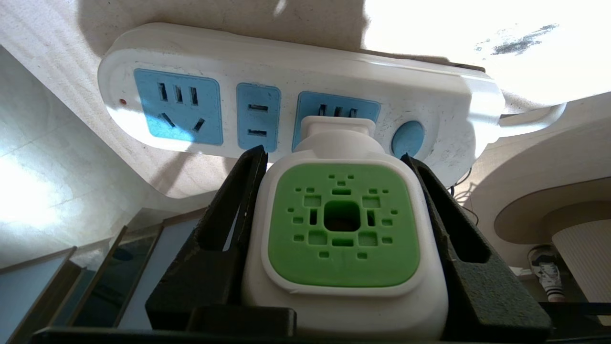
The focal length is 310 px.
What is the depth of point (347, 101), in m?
0.14
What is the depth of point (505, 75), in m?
0.15
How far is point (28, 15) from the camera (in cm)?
14.9
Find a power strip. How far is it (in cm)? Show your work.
Position in the image: (211, 92)
Endpoints: (98, 76), (498, 134)
Size in pixels = √((498 − 98)² + (134 − 76)²) = 404 px
Actual size ≈ 18.8 cm
Depth = focal length × actual size / size in pixels = 310 × 18.8 / 404 = 14.4 cm
